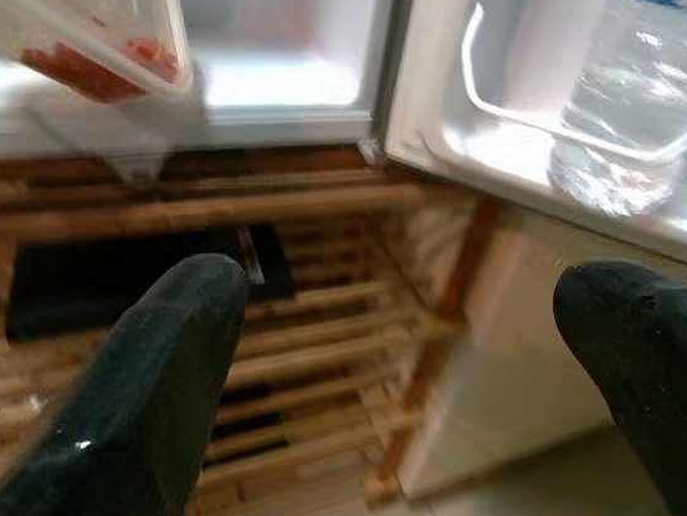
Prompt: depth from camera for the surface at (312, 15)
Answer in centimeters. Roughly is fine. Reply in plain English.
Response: The surface at (312, 15) lies at roughly 48 cm from the camera.

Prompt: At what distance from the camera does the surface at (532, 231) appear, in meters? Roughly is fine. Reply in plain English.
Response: Seen from the camera, the surface at (532, 231) lies at a depth of 0.48 m.

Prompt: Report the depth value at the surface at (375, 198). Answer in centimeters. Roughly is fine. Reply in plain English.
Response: The camera is separated from the surface at (375, 198) by 40 cm.

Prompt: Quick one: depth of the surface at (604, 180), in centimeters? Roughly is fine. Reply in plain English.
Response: The surface at (604, 180) has a depth from the camera of 25 cm.

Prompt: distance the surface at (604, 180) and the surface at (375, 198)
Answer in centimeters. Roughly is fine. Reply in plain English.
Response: As the crow flies, the surface at (604, 180) to the surface at (375, 198) is 19 cm.

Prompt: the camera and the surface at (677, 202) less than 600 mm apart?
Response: yep

